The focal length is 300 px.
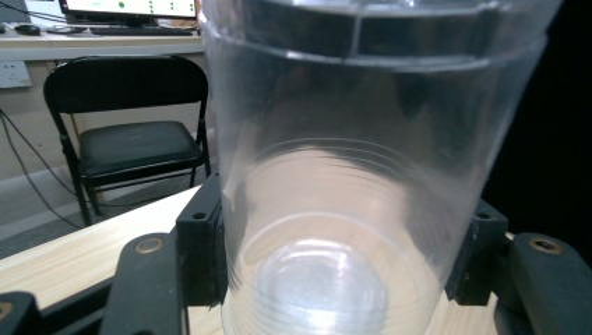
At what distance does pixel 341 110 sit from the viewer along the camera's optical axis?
5.2cm

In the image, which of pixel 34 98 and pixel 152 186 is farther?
pixel 152 186

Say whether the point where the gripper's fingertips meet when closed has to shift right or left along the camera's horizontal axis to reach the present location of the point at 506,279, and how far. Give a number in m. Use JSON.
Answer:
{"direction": "right", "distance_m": 0.039}

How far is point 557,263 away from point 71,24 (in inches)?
74.69

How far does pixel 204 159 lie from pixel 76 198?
63.3 centimetres

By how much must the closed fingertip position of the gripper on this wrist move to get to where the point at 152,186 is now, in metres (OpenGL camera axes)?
(-0.732, -0.086, -1.409)

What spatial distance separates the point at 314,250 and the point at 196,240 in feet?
0.094

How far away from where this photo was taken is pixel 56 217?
4.108ft

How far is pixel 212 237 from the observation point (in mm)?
73

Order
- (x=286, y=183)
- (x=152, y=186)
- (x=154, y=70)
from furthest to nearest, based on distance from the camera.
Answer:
(x=152, y=186), (x=154, y=70), (x=286, y=183)

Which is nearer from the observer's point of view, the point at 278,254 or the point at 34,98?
the point at 278,254

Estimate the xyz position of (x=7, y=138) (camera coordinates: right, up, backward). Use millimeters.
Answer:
(-1017, 102, -1061)

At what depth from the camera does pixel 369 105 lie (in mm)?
50

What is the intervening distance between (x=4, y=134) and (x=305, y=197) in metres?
1.437

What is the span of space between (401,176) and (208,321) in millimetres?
289

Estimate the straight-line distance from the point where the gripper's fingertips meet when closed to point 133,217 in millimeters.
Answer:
380

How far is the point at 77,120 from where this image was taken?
1.207m

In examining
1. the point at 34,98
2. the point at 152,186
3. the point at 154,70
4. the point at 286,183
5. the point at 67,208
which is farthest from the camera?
the point at 152,186

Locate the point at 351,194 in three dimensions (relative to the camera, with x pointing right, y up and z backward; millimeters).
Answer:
(11, -5, -60)

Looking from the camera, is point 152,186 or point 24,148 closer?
point 24,148

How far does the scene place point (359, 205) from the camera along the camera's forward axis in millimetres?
61

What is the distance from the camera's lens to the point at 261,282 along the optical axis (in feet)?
0.241

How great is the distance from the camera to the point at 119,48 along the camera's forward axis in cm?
119.5

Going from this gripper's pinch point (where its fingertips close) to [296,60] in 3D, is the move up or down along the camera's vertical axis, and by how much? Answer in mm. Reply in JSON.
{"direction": "up", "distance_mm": 25}

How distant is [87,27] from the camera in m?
1.367

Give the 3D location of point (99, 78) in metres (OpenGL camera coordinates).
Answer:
(-0.533, 0.242, -0.817)

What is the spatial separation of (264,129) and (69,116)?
1451 millimetres
